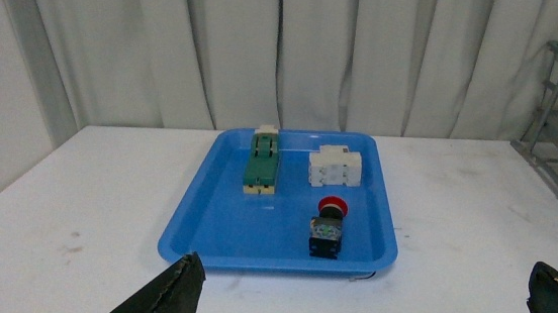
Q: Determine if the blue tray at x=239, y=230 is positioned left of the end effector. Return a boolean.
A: True
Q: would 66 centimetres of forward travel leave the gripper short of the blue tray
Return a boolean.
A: False
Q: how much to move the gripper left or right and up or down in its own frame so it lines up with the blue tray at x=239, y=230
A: Left by 11.5 centimetres and down by 25.0 centimetres
